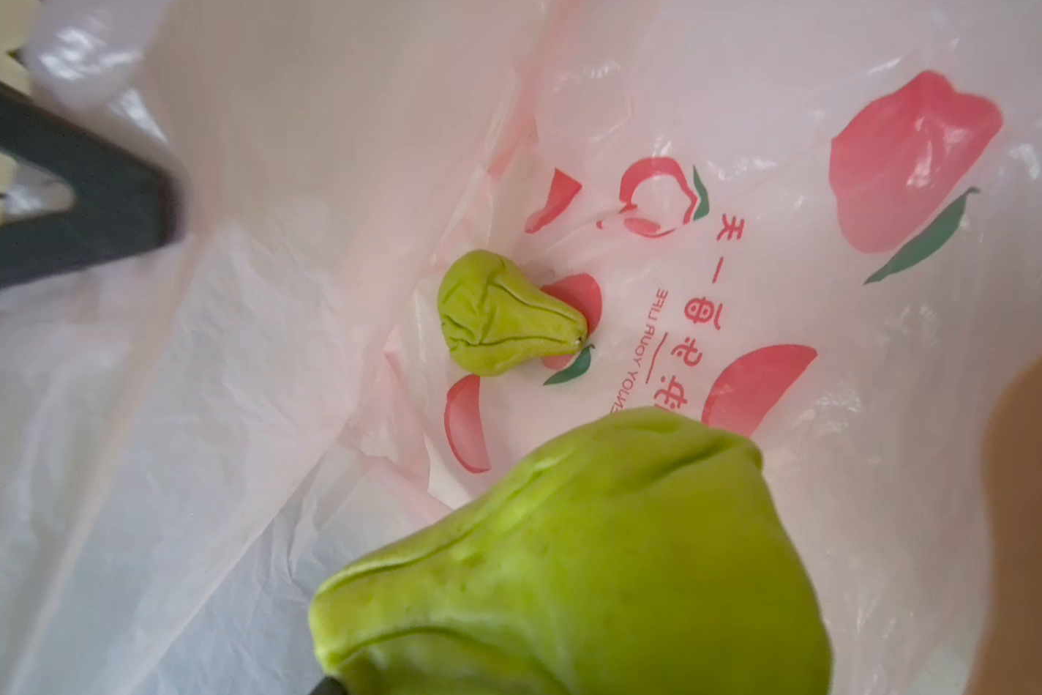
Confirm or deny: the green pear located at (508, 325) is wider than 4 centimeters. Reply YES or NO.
YES.
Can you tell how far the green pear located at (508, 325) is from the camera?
26.6 centimeters.
